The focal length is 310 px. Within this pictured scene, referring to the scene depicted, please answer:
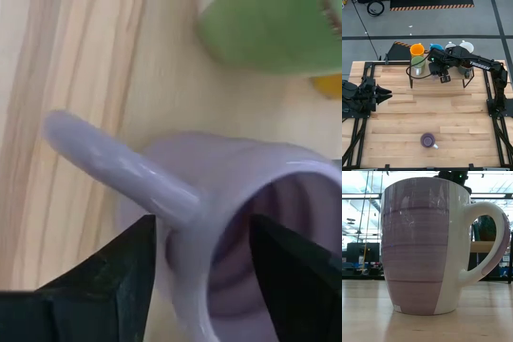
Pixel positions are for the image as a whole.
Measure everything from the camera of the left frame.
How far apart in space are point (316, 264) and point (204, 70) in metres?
0.155

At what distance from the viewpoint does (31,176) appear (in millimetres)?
303

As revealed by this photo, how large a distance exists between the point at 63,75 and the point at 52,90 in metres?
0.018

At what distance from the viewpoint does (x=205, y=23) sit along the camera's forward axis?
17.8cm

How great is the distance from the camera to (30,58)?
28.9 cm

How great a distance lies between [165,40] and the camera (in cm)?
18.5

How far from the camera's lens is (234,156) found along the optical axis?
0.111 metres

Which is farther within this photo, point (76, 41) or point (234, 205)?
point (76, 41)

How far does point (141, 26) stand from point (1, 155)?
0.193 meters

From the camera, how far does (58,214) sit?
317 millimetres

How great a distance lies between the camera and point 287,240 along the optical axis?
0.082 m

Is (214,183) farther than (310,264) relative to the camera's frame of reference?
Yes

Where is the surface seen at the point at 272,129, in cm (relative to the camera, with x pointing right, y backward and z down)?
(7.3, -22.2, -3.0)

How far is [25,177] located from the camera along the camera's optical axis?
30.1cm

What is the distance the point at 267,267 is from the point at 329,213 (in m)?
0.056

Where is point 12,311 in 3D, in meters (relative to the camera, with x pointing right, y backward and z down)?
(-0.018, -0.035, 0.016)
